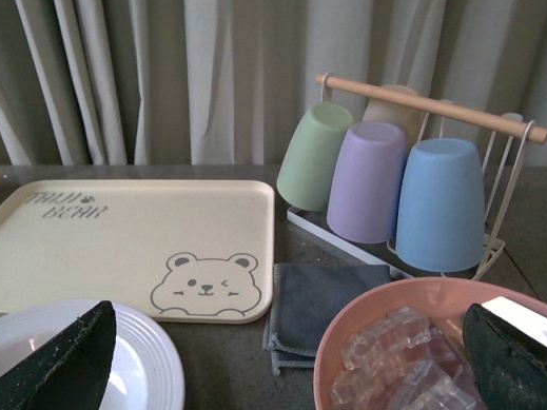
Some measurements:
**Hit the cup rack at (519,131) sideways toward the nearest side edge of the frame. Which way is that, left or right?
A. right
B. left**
A

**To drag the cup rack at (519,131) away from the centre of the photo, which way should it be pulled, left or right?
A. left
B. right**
B

